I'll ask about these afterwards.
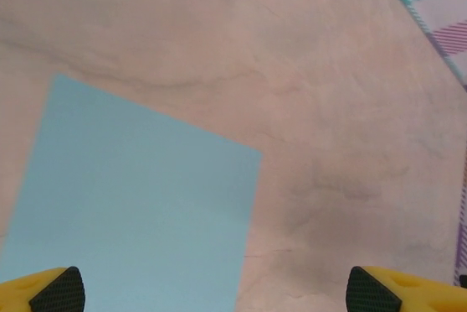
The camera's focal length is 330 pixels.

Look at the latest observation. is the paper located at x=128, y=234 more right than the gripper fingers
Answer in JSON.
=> {"estimate": false}
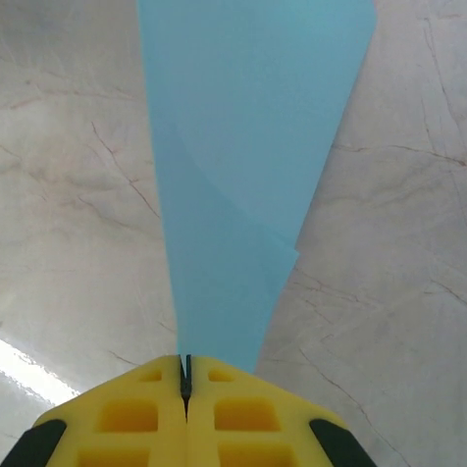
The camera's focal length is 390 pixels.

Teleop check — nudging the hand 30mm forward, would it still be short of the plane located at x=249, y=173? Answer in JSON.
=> {"estimate": true}
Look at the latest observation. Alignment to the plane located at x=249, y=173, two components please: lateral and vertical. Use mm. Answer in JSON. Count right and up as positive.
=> {"right_mm": 25, "up_mm": 28}
